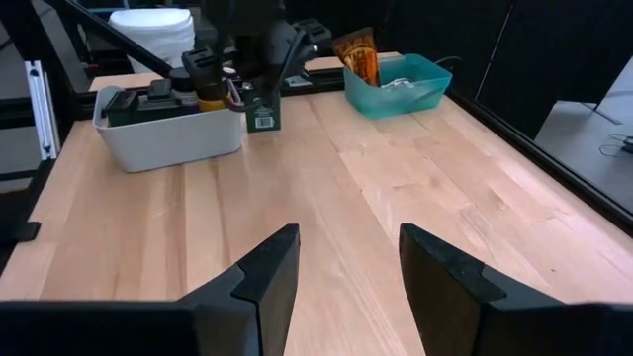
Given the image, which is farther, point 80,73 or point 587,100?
point 587,100

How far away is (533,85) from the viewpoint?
159.6 cm

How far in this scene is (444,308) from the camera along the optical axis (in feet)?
0.240

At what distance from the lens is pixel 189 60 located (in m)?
0.356

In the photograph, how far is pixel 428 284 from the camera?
0.081 meters

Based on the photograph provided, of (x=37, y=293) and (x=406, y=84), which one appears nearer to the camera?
(x=37, y=293)

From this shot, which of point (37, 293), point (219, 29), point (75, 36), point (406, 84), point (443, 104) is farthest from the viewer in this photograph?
point (75, 36)

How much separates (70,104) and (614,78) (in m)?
3.231

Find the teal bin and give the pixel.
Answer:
(397, 84)

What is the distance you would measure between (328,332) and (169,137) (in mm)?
333

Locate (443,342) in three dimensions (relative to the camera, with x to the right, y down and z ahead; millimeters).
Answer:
(29, 38, 75)

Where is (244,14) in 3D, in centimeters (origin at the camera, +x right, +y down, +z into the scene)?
(-6.3, -14.0, 26.8)

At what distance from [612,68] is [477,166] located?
269.1 centimetres

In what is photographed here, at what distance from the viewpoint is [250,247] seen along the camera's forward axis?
37.1 cm

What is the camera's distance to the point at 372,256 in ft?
1.210

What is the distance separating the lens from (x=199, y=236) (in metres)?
0.380

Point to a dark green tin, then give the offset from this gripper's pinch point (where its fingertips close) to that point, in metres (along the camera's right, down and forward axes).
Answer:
(263, 112), offset (-0.103, -0.130, 0.421)

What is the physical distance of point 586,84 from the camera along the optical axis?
2350mm

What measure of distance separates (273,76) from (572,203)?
444 millimetres
